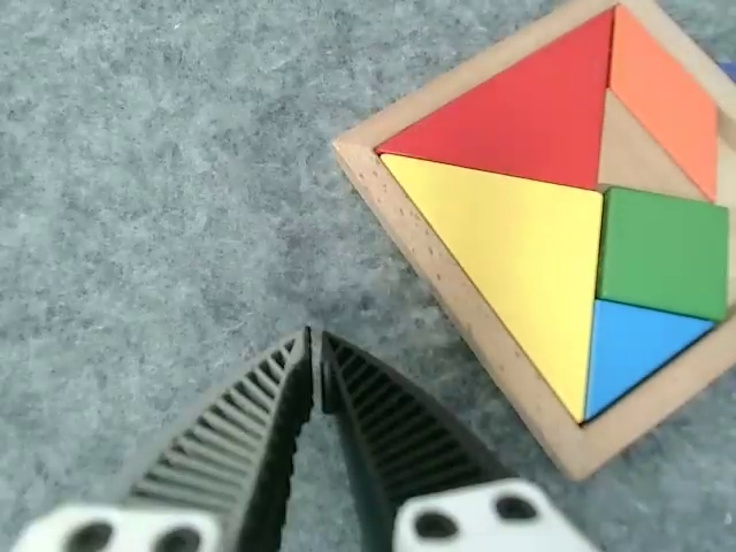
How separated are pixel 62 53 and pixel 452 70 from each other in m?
0.137

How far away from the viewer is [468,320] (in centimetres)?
14.8

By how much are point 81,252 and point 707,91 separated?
0.207 metres

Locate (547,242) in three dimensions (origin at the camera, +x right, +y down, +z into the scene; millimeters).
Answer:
(54, -10, 154)

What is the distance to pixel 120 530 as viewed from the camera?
6.9 centimetres

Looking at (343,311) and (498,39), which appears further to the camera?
(498,39)

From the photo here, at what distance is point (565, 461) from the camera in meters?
0.138

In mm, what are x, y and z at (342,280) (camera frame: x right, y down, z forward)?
(-7, 1, 160)

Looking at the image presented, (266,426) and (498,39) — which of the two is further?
(498,39)

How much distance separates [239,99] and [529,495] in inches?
6.01

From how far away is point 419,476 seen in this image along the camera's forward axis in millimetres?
84

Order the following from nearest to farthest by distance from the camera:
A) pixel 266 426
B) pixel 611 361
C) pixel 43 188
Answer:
pixel 266 426, pixel 611 361, pixel 43 188

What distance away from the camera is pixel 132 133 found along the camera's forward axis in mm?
174

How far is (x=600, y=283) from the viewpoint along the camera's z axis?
150mm

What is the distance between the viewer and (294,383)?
0.364 feet

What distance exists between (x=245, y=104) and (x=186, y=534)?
14.3 cm

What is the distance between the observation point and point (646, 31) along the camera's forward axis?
0.570 ft

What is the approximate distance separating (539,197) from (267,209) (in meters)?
0.085

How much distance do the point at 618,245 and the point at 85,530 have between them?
145mm

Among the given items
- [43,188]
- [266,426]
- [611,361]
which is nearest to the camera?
[266,426]

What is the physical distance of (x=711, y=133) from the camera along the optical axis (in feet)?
0.538

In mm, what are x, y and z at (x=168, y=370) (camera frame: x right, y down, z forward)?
(-58, 28, 154)

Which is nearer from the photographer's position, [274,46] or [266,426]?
[266,426]
